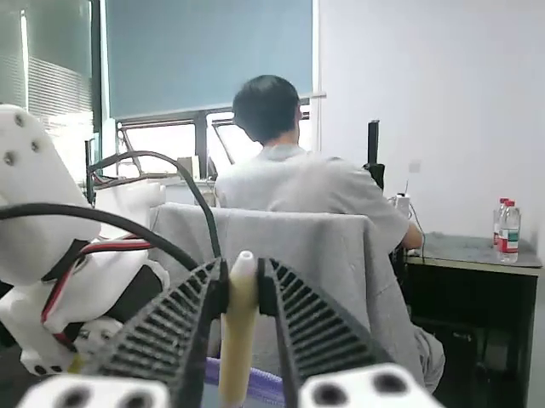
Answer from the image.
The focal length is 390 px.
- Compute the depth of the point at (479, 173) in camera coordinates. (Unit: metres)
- 1.686 m
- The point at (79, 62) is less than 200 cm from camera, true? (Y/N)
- N
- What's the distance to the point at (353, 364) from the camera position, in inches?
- 3.3 in
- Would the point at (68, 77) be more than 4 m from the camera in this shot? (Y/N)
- N
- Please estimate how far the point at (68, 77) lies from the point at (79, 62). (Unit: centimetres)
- 14.3 cm
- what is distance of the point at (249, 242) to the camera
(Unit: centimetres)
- 64.1 cm
